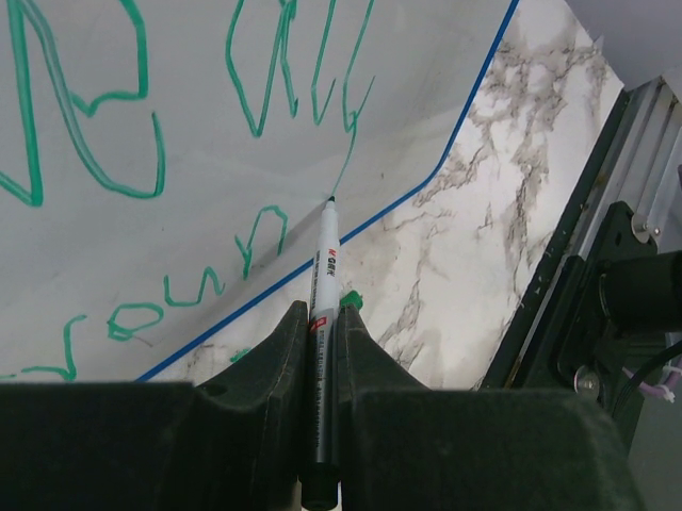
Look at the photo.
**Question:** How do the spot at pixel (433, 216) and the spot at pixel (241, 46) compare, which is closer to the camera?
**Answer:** spot at pixel (241, 46)

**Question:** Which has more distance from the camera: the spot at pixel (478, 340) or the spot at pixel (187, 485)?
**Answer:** spot at pixel (478, 340)

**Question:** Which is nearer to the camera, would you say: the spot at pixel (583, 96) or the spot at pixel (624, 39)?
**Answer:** spot at pixel (583, 96)

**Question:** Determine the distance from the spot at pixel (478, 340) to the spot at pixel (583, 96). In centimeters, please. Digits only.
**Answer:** 29.4

